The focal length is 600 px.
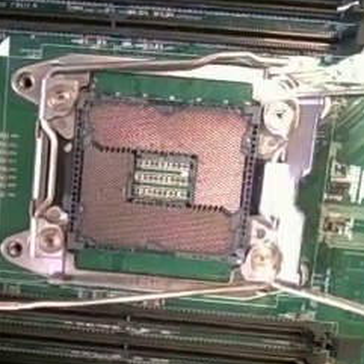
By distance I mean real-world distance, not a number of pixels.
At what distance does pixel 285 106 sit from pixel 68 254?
84mm

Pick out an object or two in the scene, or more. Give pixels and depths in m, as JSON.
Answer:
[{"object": "empty processor socket", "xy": [155, 170], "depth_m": 0.199}]

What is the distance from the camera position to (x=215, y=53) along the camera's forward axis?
7.83 inches

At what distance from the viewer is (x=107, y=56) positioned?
0.195 m

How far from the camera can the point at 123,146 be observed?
0.196m

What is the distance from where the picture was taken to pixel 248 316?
203 millimetres

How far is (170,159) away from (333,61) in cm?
6.0

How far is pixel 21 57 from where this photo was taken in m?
0.194

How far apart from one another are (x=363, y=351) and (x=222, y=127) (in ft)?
0.293

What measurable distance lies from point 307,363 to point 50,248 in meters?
0.092

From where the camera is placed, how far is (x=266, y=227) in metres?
0.199

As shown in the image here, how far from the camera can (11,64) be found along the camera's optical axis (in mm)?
194

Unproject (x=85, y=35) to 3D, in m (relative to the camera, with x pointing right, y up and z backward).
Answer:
(-0.031, 0.047, -0.195)

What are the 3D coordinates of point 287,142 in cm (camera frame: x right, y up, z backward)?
(3.3, 1.2, -19.7)

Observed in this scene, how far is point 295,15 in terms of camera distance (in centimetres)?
19.7
